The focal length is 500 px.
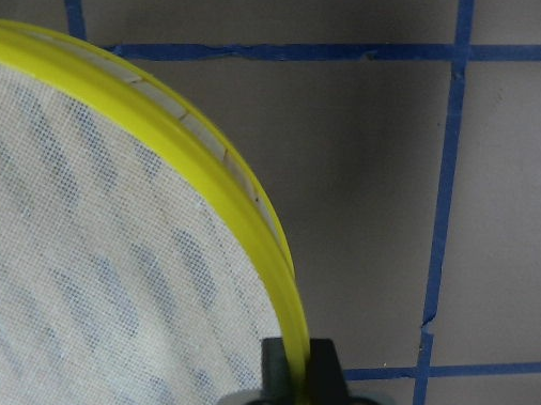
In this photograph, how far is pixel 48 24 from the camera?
11.38 inches

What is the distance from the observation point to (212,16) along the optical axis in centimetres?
29.4

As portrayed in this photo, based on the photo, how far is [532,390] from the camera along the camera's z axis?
1.323 ft

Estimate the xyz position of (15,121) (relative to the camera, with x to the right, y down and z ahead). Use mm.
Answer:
(-76, -24, 145)

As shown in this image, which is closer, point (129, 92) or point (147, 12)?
point (129, 92)

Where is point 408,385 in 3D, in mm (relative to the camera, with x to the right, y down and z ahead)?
(108, 142, 393)

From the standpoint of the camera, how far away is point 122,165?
0.151 m

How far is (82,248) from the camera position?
16.2 centimetres

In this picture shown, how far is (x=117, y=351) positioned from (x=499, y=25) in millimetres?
287

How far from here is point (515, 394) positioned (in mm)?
403

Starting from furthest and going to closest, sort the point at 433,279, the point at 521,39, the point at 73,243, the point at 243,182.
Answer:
the point at 433,279, the point at 521,39, the point at 73,243, the point at 243,182

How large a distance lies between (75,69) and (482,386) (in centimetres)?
39.6

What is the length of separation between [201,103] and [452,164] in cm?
17.1

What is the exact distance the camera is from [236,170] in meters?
0.140

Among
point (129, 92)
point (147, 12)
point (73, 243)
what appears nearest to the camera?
point (129, 92)

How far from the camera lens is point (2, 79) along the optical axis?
5.48 inches

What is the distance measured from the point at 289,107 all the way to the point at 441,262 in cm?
15.7

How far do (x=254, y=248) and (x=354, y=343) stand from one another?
27.4 cm

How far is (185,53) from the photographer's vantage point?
0.984 feet

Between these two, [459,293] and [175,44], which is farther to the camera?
[459,293]

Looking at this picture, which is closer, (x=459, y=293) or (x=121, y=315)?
(x=121, y=315)

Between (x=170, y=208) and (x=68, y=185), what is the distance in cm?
3.3

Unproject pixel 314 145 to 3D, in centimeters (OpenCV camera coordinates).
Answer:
(2.9, -3.7, 32.5)
